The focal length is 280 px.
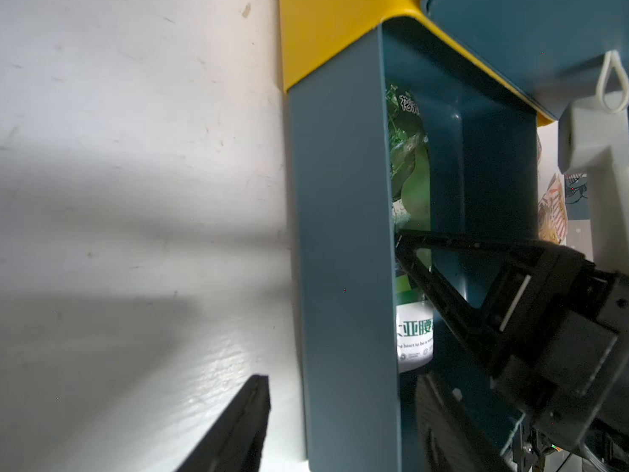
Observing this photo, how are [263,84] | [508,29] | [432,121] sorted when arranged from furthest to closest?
[432,121] → [263,84] → [508,29]

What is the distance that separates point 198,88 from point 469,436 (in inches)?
5.42

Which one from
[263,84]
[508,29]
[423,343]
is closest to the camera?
[508,29]

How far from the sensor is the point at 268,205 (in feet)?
0.448

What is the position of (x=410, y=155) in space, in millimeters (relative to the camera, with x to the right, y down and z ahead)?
(60, -46, 167)

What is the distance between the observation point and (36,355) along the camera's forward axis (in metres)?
0.096

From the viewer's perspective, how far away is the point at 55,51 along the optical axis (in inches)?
3.65

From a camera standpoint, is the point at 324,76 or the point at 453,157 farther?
the point at 453,157

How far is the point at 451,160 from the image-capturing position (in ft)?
0.738

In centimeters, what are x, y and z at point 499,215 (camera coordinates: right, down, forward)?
(15.0, -1.6, 21.4)

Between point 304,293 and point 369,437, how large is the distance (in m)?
0.060

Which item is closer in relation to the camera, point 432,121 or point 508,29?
point 508,29

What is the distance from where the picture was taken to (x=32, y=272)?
9.4 centimetres

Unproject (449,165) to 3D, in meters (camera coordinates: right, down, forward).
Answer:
(0.112, -0.055, 0.224)

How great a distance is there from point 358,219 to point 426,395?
58 mm

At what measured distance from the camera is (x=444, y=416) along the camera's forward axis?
7.2 cm

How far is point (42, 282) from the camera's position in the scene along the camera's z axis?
0.313ft

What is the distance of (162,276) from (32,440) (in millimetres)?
53

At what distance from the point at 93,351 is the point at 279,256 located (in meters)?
0.072

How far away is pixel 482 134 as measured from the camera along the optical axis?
215 mm

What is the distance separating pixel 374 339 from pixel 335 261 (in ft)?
0.103

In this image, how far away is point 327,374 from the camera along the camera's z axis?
129 mm

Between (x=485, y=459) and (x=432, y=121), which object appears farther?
(x=432, y=121)
